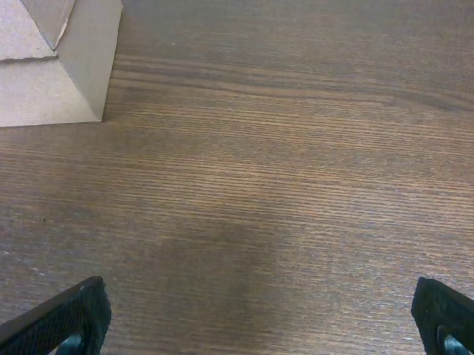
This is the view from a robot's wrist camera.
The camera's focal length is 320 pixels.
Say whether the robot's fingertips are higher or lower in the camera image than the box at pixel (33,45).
Lower
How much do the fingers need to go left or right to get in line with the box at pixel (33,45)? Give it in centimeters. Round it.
12 centimeters to the left
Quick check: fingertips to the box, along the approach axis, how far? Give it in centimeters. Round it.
Approximately 10 centimeters
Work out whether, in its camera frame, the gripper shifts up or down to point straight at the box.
Up
